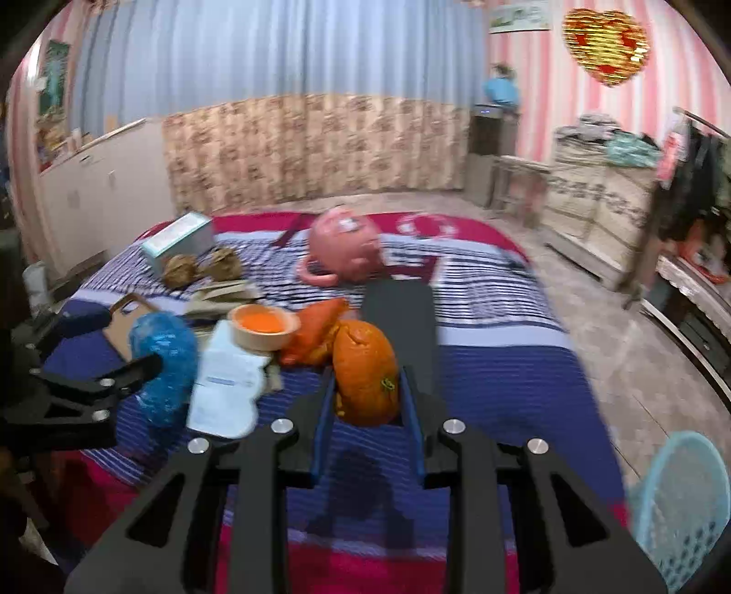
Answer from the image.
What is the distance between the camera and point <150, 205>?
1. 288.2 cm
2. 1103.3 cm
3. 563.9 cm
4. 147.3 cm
4
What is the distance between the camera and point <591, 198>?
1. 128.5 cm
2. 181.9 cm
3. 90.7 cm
1
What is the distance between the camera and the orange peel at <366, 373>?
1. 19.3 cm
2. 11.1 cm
2
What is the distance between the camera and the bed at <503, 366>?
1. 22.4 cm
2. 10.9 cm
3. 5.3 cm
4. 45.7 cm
1
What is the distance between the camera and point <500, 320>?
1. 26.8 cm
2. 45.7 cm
1
